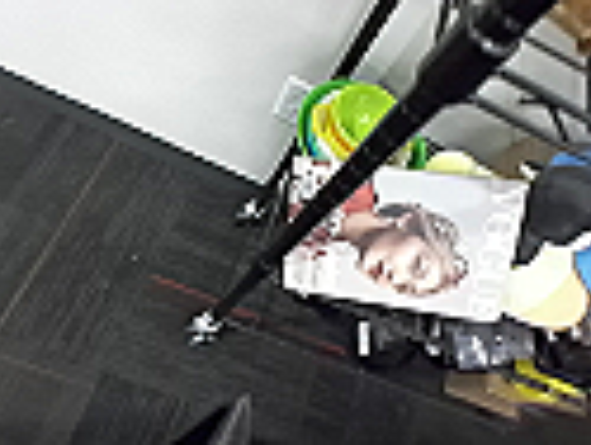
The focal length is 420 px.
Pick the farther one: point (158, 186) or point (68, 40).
Point (158, 186)

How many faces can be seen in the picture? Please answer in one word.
One

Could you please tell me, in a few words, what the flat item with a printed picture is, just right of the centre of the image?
A magazine

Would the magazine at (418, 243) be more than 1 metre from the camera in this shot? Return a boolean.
False

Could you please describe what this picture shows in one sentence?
A tilted view of a dark carpeted floor beside a white wall, with black poles in front of a magazine, colourful round plastic items and other clutter.

